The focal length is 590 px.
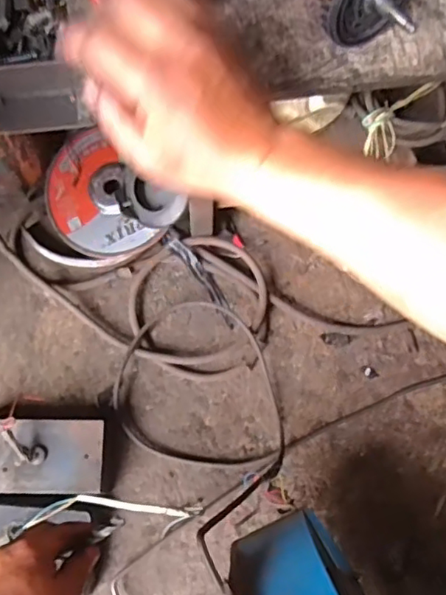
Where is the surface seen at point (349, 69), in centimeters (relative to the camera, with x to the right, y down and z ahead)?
(9.8, -17.5, 48.6)

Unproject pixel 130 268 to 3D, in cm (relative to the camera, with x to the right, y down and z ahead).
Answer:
(-11.5, -3.5, 73.6)

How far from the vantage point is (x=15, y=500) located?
2.021 ft

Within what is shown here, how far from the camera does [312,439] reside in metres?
0.683

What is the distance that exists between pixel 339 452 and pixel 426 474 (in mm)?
101

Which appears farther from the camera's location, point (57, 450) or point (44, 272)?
point (44, 272)

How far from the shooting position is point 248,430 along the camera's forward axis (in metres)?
0.688

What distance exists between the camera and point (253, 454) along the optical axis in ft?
2.226

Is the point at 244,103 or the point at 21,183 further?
the point at 21,183

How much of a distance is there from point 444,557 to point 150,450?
1.151 ft

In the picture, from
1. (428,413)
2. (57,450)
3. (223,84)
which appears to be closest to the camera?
(223,84)

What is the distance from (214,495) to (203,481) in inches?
0.80

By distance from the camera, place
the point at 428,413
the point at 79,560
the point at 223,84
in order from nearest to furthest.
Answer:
the point at 223,84
the point at 79,560
the point at 428,413

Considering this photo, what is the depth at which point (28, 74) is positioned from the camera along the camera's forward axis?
0.516 metres

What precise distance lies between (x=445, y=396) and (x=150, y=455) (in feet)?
1.171

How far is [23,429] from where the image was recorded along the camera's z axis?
2.053ft

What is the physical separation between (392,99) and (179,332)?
35.1 centimetres

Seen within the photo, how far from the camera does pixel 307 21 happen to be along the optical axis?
0.499 m

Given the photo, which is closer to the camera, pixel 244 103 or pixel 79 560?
pixel 244 103

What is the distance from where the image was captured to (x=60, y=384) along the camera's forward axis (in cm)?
70.2

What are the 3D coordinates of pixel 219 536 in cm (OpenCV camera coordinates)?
(-0.4, 27.2, 64.6)

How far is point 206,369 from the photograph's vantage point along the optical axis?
27.86 inches

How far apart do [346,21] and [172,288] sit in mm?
375
